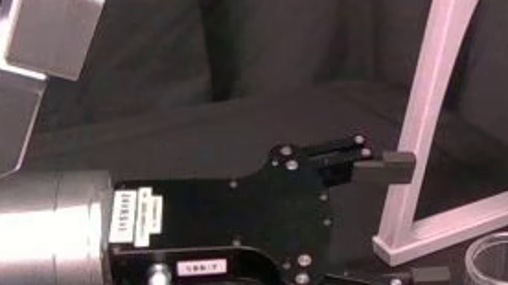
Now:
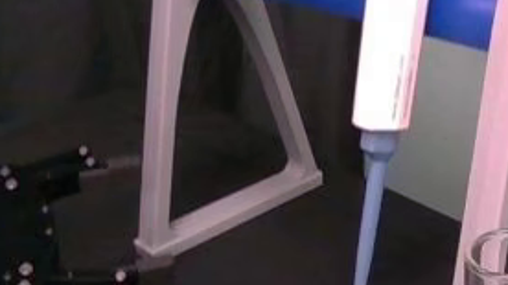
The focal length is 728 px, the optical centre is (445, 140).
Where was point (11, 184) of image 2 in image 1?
[292, 165]
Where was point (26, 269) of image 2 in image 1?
[305, 260]
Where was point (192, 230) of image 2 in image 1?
[432, 236]
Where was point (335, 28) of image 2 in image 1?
out of view
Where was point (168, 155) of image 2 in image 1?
[424, 153]
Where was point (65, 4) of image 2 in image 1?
out of view
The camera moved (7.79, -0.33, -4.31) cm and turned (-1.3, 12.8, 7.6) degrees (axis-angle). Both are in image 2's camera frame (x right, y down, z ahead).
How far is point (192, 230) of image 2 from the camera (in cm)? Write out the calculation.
In image 1: (432, 236)
Lens distortion: small
Without the rotation = (432, 236) rotated by (1.3, -12.8, -7.6) degrees = (279, 234)
Parallax in x = 279 - 192 = 87 px
Pixels from centre = 279 - 445 = -166 px
Depth = (focal length * move right - pixels from centre * move ahead) / parallax = (728 * 7.79 - (-166) * (-4.31)) / 87 = (5671.12 - 715.46) / 87 = 4955.66 / 87 = 57.0 cm
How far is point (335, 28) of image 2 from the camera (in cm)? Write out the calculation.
In image 1: out of view, so can't triangulate
Depth: about 102.0 cm
